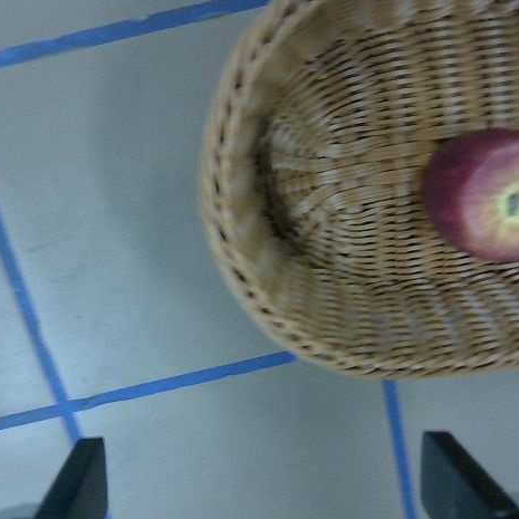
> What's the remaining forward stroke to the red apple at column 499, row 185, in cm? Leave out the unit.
12.0
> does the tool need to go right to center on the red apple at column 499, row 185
yes
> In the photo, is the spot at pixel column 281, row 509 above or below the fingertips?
below
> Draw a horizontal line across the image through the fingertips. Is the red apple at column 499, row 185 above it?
yes
